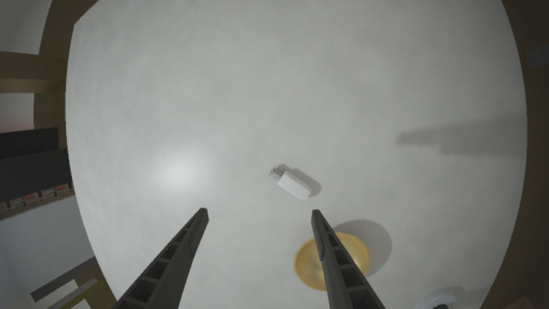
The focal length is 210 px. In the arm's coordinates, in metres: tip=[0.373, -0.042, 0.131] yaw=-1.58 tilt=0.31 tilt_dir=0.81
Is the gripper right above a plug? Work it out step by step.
Plug: pixel (291, 184)
Spot straight below the gripper: (285, 178)
Offset right in the image: about 0.007 m
Offset up in the image: about -0.006 m
Image right, in the arm's axes = (cos(yaw), sin(yaw)) = (cos(-1.58), sin(-1.58)) = (-0.009, -1.000)
Image up, in the arm's axes = (-sin(yaw), cos(yaw)) = (1.000, -0.009)
Move = offset right * image right + offset up * image up = 0.007 * (-0.009, -1.000) + (-0.006) * (1.000, -0.009) = (-0.006, -0.007) m
Goal = tip + move = (0.373, -0.042) + (-0.006, -0.007) = (0.367, -0.049) m
Distance to move = sqrt((-0.006)^2 + (-0.007)^2) = 0.009 m
Lined up (within 0.02 m)? 0.009 < 0.02, so yes
